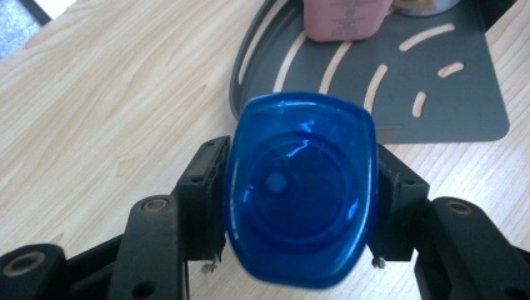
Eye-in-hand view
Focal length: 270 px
### Which of these two is further from the camera: the pink bottle at x=339, y=20, the blue cap at x=300, y=199?
pink bottle

### Does a 2 centimetres opening suffice to grasp the blue cap at x=300, y=199 across its width? Reply YES or NO.
NO

